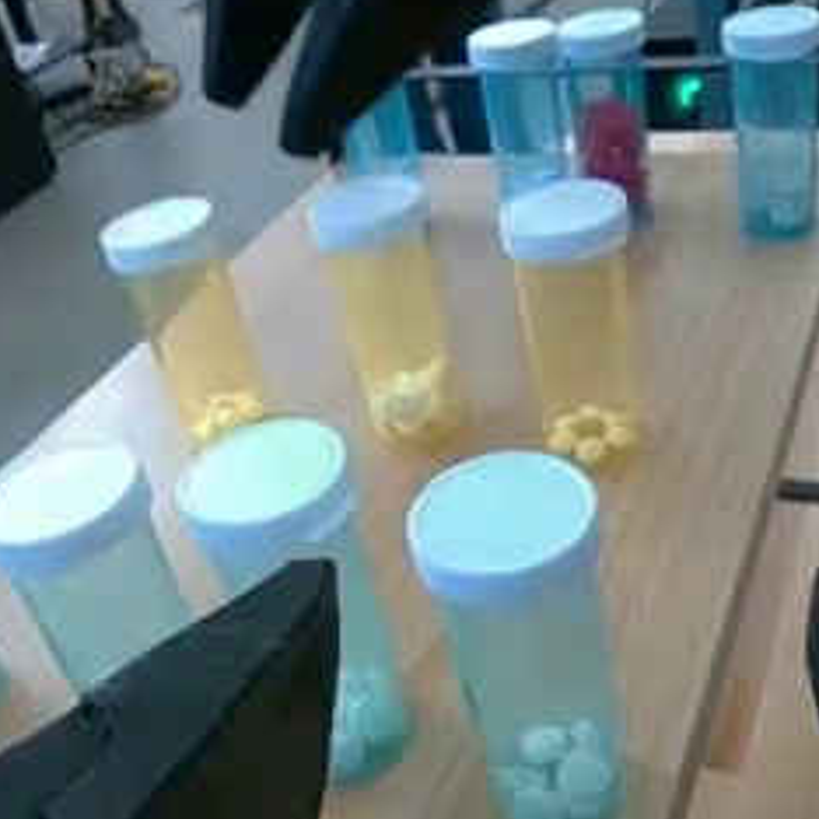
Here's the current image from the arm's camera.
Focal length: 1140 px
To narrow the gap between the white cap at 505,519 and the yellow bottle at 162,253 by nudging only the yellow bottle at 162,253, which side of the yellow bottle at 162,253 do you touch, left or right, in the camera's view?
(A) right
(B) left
(B) left
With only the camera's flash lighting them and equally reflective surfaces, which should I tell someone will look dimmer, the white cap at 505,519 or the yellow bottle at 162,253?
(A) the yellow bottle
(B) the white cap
(A) the yellow bottle
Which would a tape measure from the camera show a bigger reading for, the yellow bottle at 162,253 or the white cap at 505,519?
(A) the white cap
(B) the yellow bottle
(B) the yellow bottle
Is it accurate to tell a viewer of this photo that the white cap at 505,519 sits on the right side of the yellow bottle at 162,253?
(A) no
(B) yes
(B) yes
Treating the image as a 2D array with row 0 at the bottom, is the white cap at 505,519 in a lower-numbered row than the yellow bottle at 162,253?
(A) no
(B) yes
(B) yes
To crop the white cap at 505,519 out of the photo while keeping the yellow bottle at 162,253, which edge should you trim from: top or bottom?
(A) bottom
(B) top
(A) bottom
